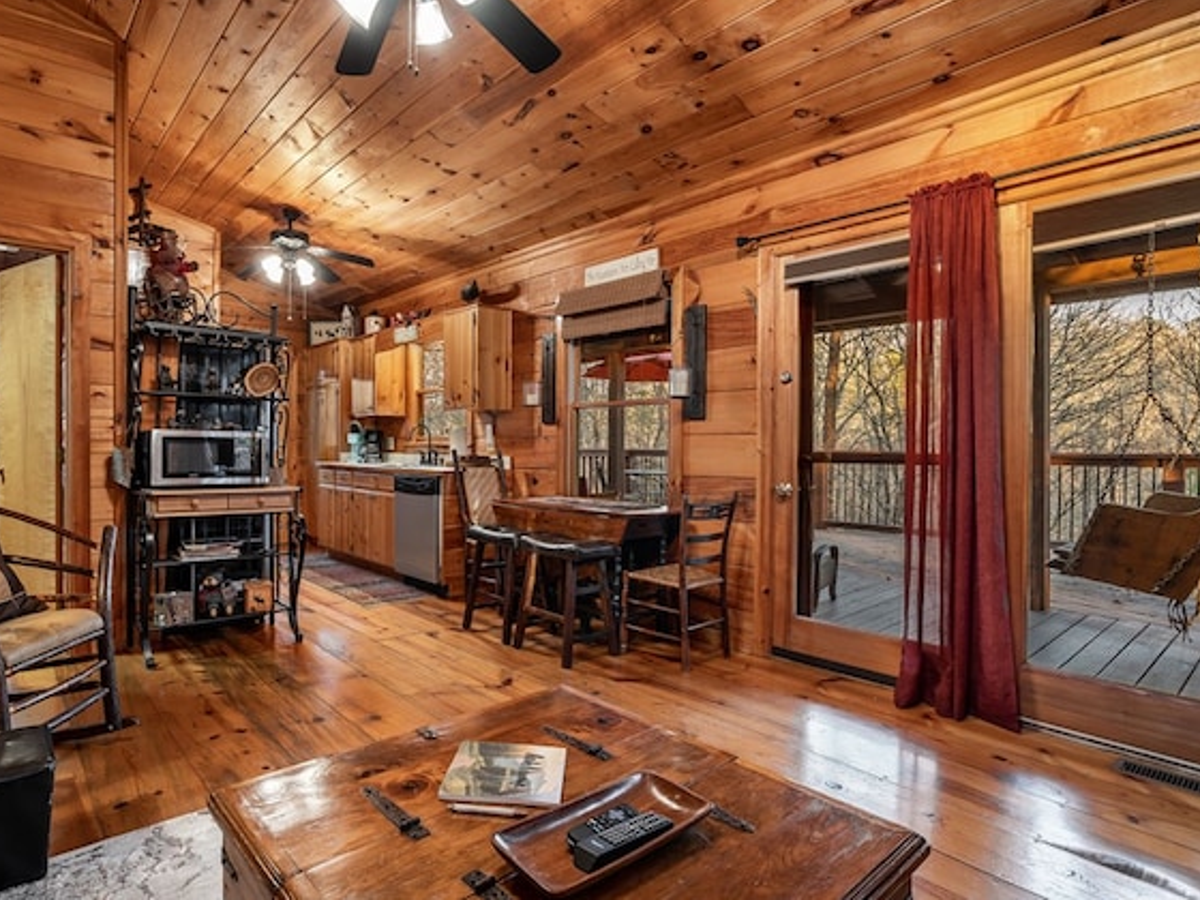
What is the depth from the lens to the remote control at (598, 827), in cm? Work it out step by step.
Edge pixels: (566, 840), (633, 806)
Real span parallel to the image plane ≈ 12.5 cm
Span in pixels = √((633 - 566)² + (840 - 806)²) = 75 px
Focal length ≈ 690 px
Distance from the camera = focal length × real span / span in pixels = 690 × 12.5 / 75 = 115.0 cm
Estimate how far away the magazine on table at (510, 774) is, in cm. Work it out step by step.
Edge pixels: (445, 772), (564, 778)
Real span parallel to the image plane ≈ 23.8 cm
Span in pixels = √((564 - 445)² + (778 - 772)²) = 119 px
Distance from the camera = focal length × real span / span in pixels = 690 × 23.8 / 119 = 138.0 cm
